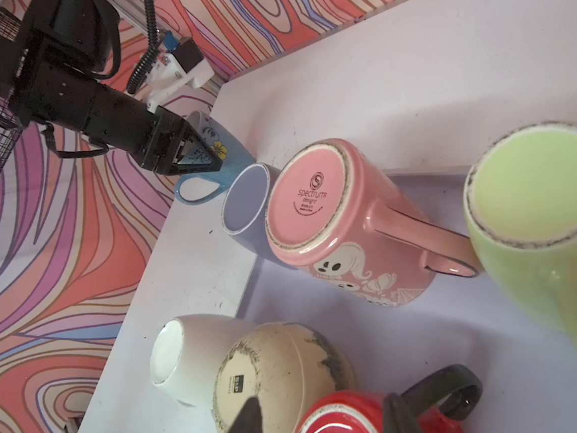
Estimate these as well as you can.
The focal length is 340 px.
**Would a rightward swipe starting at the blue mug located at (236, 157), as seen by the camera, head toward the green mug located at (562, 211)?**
yes

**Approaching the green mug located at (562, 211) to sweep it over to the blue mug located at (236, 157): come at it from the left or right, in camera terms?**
right

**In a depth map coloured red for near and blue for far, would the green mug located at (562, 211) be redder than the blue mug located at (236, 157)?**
yes

